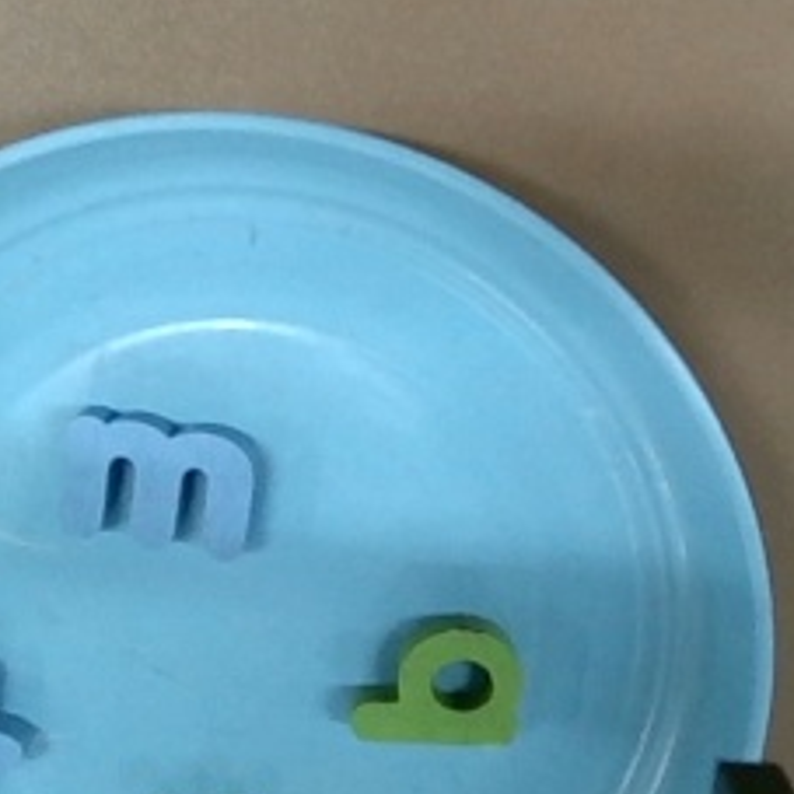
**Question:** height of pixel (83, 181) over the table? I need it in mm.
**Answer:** 16 millimetres

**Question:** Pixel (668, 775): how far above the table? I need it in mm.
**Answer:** 18 millimetres

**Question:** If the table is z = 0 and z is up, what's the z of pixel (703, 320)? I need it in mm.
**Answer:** 0 millimetres

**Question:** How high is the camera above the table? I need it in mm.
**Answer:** 256 millimetres

